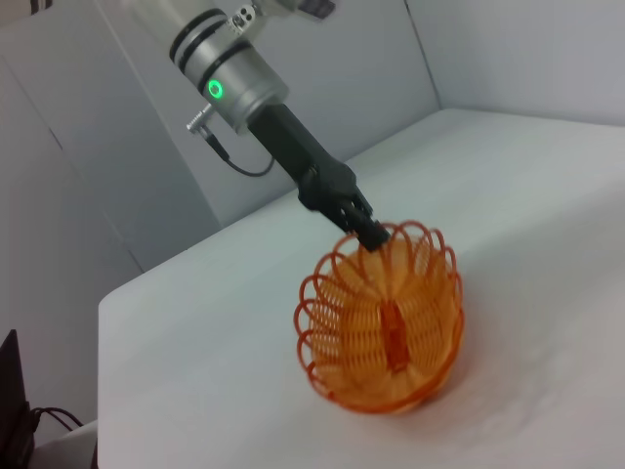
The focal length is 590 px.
**Question:** please estimate depth for the spot at pixel column 555, row 76
(Unit: cm) Return JSON.
**Answer:** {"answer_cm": 73.0}

**Question:** Say whether the spot at pixel column 541, row 127 sits closer to the lens than the spot at pixel column 353, row 48 does. Return JSON.
**Answer:** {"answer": true}

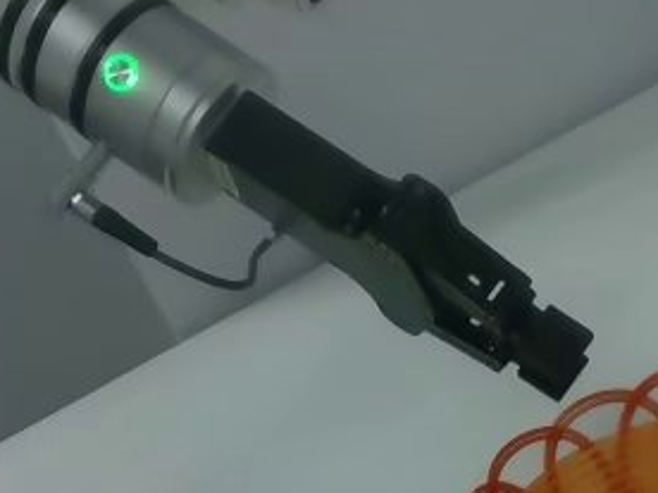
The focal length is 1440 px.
**Question:** please estimate depth for the grey wall at column 480, row 1
(Unit: cm) Return JSON.
**Answer:** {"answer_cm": 98.0}

**Question:** Say whether the spot at pixel column 330, row 77 sits closer to the lens than the spot at pixel column 613, row 267 does. Return JSON.
**Answer:** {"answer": false}

